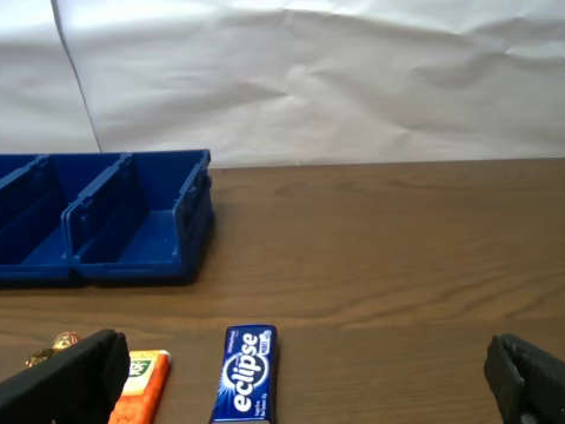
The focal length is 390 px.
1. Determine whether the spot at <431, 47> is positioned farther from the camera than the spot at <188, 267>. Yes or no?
yes
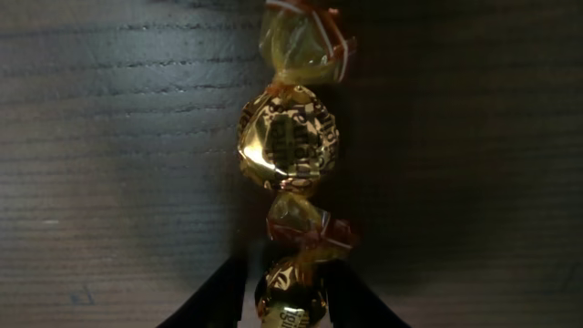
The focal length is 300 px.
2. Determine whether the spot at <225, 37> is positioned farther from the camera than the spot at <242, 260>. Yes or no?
no
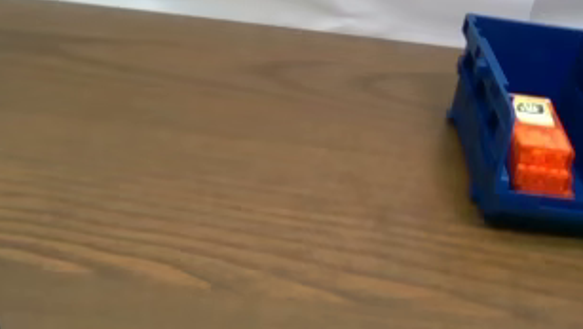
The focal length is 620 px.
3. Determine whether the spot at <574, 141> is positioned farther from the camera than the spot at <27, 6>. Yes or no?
no
